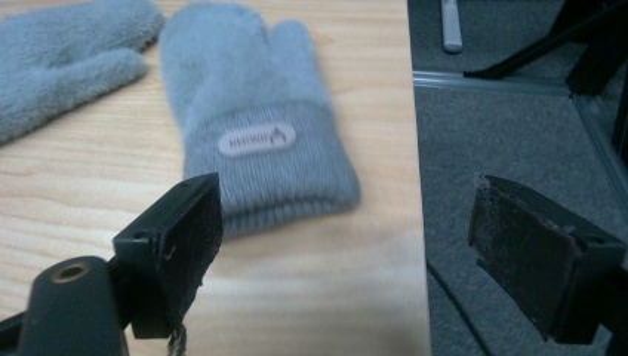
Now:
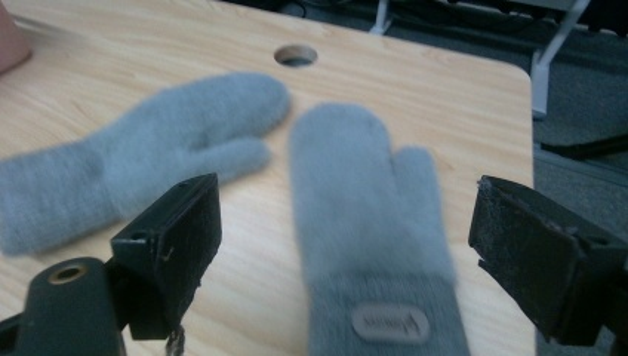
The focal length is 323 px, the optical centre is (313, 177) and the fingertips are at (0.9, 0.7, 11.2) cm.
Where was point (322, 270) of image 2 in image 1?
[195, 125]
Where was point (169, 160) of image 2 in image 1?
[22, 78]
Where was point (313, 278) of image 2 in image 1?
[187, 135]
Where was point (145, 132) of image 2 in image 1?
out of view
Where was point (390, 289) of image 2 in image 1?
[257, 117]
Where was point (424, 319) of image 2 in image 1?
[291, 130]
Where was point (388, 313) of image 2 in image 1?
[254, 132]
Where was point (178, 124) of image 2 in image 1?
[29, 45]
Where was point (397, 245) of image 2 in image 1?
[263, 83]
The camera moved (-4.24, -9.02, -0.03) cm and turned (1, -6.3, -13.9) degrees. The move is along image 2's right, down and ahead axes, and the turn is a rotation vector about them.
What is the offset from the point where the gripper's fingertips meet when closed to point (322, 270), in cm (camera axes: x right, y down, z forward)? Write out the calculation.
In image 1: (195, 125)
Lens distortion: small
Corrected for the turn = (195, 125) rotated by (-1, 6.3, 13.9) degrees = (248, 111)
Shift in y = 111 − 270 = -159 px
Pixels from centre = 111 − 177 = -66 px
Depth = (focal length × move down − pixels from centre × move ahead) ÷ shift = (323 × (-9.02) − (-66) × (-0.03)) ÷ (-159) = (-2913.46 − 1.98) ÷ (-159) = -2915.44 ÷ (-159) = 18.3 cm
Right of the camera = (x − centre x) × depth ÷ focal length = (322 − 313) × 18.3 ÷ 323 = 0.5 cm
Down from the camera = (y − centre y) × depth ÷ focal length = (270 − 177) × 18.3 ÷ 323 = 5.3 cm
Offset = (right, down, depth) − fingertips = (0.5, 5.3, 18.3) − (0.9, 0.7, 11.2) = (-0.4, 4.6, 7.1) cm
Between the fingers? no
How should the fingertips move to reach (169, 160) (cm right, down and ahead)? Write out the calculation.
In image 1: (22, 78)
Lens distortion: small
Corrected for the turn = (22, 78) rotated by (-1, 6.3, 13.9) degrees = (110, 35)
Shift in y = 35 − 160 = -125 px
Pixels from centre = 35 − 177 = -142 px
Depth = (focal length × move down − pixels from centre × move ahead) ÷ shift = (323 × (-9.02) − (-142) × (-0.03)) ÷ (-125) = (-2913.46 − 4.26) ÷ (-125) = -2917.72 ÷ (-125) = 23.3 cm
Right of the camera = (x − centre x) × depth ÷ focal length = (169 − 313) × 23.3 ÷ 323 = -10.4 cm
Down from the camera = (y − centre y) × depth ÷ focal length = (160 − 177) × 23.3 ÷ 323 = -1.2 cm
Offset = (right, down, depth) − fingertips = (-10.4, -1.2, 23.3) − (0.9, 0.7, 11.2) = (-11.3, -1.9, 12.1) cm
Between the fingers? no
